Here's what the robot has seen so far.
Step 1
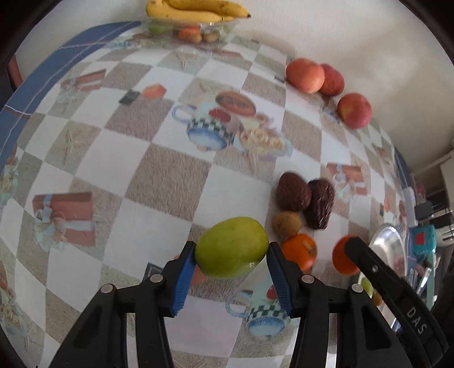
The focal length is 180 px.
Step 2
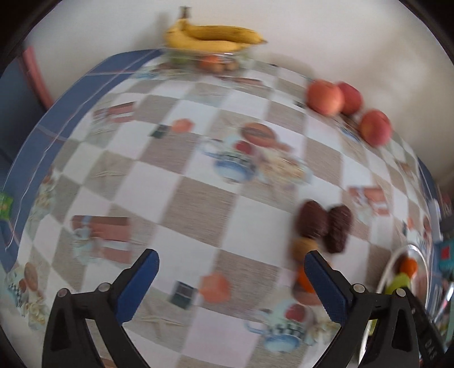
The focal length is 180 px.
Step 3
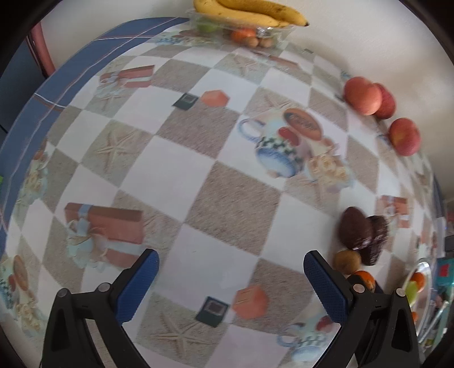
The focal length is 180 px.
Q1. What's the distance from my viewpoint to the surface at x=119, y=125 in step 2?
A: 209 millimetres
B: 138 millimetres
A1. A

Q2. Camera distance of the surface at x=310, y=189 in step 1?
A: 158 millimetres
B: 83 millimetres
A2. A

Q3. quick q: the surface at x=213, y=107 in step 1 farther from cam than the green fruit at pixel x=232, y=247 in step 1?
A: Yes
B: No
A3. A

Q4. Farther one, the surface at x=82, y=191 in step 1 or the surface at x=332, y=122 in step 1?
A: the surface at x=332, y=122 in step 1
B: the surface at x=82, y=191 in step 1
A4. A

